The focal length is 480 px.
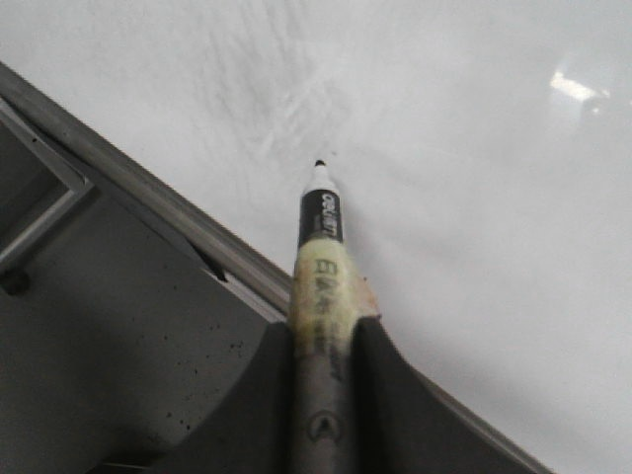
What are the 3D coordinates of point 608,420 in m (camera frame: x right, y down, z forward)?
(0.108, 0.073, 0.183)

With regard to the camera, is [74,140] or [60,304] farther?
[60,304]

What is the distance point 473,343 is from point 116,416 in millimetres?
1030

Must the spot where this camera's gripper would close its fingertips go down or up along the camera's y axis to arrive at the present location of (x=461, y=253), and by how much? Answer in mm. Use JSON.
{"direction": "up", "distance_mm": 21}

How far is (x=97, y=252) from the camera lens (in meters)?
1.217

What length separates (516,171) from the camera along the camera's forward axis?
0.175 m

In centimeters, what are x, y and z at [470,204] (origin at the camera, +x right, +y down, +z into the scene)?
(5.8, -0.8, 18.7)

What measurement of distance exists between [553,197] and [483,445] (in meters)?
0.127

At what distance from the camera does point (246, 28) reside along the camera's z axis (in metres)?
0.217

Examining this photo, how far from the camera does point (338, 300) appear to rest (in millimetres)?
117

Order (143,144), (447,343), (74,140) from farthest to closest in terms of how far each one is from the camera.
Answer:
(74,140) → (143,144) → (447,343)

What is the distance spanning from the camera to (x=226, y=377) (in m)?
1.052

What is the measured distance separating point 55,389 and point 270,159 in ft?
3.570

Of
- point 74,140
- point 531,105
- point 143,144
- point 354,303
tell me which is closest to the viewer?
point 354,303

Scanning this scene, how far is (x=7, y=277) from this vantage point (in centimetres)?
119.9

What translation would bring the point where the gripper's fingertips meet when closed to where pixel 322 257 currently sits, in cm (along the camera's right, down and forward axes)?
(0.0, -2.4, 1.4)

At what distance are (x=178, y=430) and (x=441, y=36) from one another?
102.3 cm

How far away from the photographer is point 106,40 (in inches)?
10.43

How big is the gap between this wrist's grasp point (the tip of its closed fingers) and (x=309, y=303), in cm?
1.4

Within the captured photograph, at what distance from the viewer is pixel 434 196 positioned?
0.634ft

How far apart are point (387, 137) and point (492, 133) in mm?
41

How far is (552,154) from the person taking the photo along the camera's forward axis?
167 mm

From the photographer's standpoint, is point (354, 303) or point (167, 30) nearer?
point (354, 303)

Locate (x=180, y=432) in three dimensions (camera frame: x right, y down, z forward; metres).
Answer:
(-0.289, 0.424, 1.007)

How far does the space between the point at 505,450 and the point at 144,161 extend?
23.4 centimetres

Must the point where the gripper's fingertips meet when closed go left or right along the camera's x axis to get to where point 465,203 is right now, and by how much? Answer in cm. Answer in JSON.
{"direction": "right", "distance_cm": 5.6}

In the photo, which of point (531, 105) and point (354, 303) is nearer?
point (354, 303)
